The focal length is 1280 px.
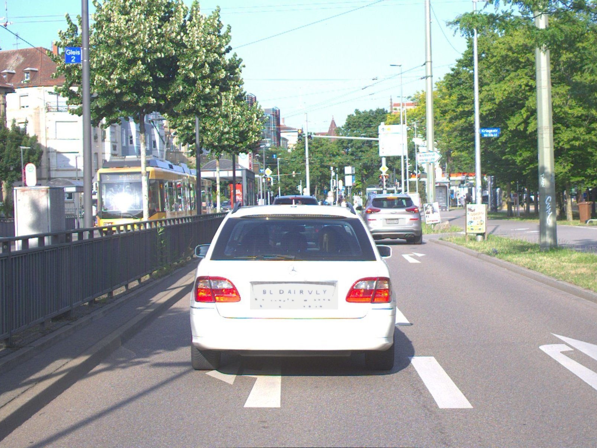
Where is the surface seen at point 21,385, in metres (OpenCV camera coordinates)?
(-2.13, 1.24, 9.88)

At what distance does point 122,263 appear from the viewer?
1689 centimetres

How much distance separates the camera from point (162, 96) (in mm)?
24542

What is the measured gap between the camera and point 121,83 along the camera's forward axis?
24.0 meters

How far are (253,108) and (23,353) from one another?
32.8 meters

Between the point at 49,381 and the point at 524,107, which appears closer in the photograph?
the point at 49,381

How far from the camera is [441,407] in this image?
31.7 feet

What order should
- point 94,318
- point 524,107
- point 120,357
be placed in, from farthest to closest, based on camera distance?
1. point 524,107
2. point 94,318
3. point 120,357

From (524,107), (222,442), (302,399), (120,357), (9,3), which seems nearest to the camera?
(222,442)

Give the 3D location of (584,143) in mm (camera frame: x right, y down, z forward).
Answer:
(12522, -3483, 55820)

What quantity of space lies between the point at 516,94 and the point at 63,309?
45.6 meters

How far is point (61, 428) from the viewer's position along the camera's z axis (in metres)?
8.72

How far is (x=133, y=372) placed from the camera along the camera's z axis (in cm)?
1142

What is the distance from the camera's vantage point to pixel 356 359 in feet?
33.0

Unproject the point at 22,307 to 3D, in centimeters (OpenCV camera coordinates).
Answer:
(-242, 73, 1128)

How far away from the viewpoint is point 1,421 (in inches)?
332

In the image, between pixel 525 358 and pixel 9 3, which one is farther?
pixel 9 3

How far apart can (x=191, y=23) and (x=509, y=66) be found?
37.0 meters

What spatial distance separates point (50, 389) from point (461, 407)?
314 centimetres

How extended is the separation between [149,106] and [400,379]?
50.1ft

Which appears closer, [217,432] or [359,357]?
[217,432]

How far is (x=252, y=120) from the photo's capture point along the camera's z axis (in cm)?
4265

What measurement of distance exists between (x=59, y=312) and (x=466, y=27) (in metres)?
11.1
